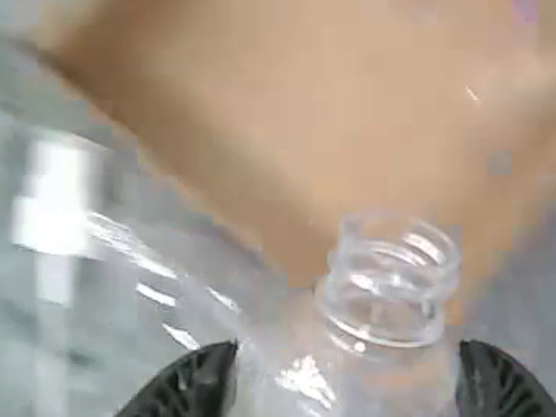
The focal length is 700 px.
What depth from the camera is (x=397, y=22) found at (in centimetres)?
29.7

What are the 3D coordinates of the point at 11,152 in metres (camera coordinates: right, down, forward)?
(-0.096, -0.020, 0.276)

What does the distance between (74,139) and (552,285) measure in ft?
0.649

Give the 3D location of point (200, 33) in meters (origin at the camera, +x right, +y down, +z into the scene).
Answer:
(-0.030, -0.069, 0.292)

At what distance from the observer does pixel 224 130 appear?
0.289m

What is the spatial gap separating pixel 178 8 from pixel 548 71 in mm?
155

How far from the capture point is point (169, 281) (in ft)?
0.905

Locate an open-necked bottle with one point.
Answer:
(386,345)

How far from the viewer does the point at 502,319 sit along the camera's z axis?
28.1 centimetres

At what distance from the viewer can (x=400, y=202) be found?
0.948ft

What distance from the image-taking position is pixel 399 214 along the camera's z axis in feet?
0.945

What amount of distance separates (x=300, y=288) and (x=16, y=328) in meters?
0.105

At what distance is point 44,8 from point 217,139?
77mm

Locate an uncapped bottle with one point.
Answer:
(386, 305)

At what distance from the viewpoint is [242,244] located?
280 millimetres

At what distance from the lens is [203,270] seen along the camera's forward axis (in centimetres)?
27.7
